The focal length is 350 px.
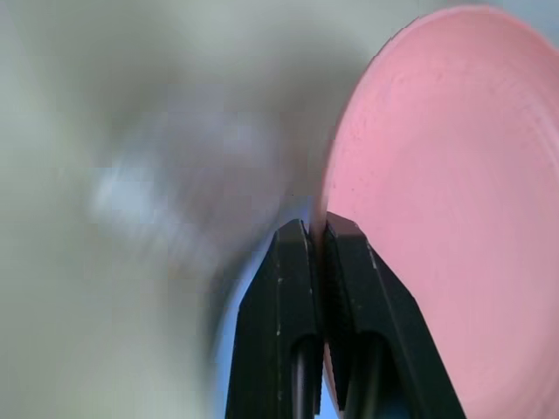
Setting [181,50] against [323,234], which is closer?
[323,234]

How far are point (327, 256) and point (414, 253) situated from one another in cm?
7.1

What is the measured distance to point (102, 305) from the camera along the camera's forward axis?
15.3 centimetres

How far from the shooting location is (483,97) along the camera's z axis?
160mm

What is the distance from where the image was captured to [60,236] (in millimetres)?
146

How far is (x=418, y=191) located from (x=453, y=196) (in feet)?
0.081

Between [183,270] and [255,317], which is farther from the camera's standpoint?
[183,270]

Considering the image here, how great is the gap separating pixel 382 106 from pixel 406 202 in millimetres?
39

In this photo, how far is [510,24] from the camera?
0.479 ft

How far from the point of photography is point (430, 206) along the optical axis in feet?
0.470

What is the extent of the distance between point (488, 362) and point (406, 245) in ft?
0.251

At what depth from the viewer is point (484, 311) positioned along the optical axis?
0.156 m

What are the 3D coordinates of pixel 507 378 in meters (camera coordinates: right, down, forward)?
(0.109, 0.080, 0.160)

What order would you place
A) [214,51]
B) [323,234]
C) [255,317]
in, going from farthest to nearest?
[214,51] → [323,234] → [255,317]

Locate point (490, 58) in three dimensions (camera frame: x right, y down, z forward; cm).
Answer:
(9.5, -6.6, 15.1)

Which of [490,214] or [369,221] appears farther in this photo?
[490,214]

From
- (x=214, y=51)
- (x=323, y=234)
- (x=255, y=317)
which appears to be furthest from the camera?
(x=214, y=51)

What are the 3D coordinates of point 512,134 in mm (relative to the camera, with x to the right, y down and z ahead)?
(121, -37, 174)

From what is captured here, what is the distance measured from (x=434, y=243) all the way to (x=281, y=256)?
0.095m

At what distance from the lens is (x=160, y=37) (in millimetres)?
192

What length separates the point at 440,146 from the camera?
0.151 meters

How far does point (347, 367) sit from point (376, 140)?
0.291 feet

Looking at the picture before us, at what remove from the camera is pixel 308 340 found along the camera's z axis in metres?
0.060
